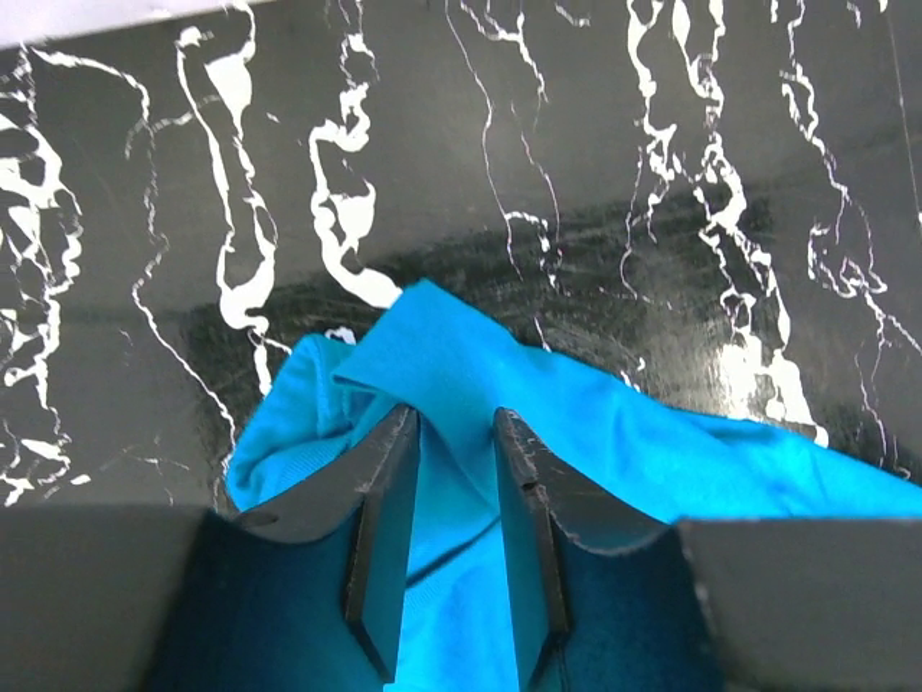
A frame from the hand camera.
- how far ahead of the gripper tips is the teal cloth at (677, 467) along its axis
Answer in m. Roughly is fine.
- 0.01 m.
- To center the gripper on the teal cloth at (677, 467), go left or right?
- Right.
